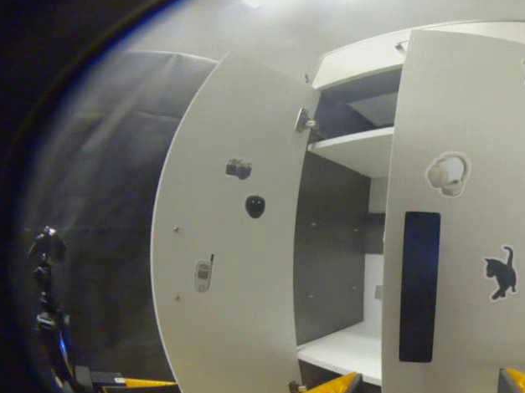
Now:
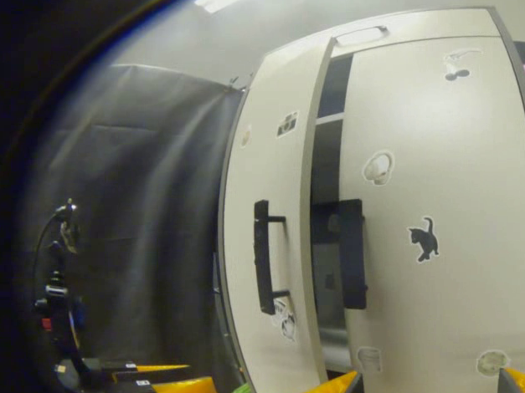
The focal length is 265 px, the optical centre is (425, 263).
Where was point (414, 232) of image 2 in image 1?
[491, 263]
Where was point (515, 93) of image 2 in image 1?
out of view
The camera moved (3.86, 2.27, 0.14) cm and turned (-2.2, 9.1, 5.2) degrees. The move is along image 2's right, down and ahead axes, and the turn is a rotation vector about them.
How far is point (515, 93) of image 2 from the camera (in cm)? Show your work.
Same point in image 1: out of view, so can't triangulate
Estimated depth ≈ 28.2 cm
